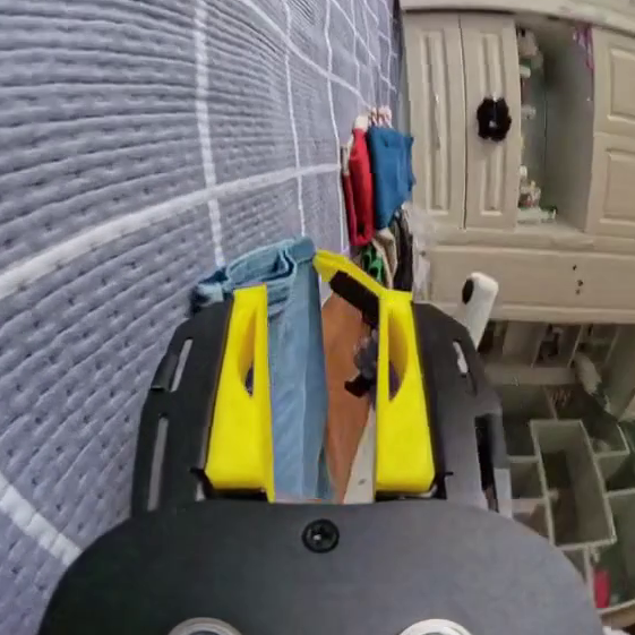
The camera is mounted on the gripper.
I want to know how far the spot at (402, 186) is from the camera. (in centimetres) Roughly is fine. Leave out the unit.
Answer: 83
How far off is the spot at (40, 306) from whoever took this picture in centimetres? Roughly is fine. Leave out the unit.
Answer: 12
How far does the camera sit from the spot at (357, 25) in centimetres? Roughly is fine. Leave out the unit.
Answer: 64
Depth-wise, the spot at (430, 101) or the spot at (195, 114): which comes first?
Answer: spot at (195, 114)
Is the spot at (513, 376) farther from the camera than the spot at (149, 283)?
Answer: yep
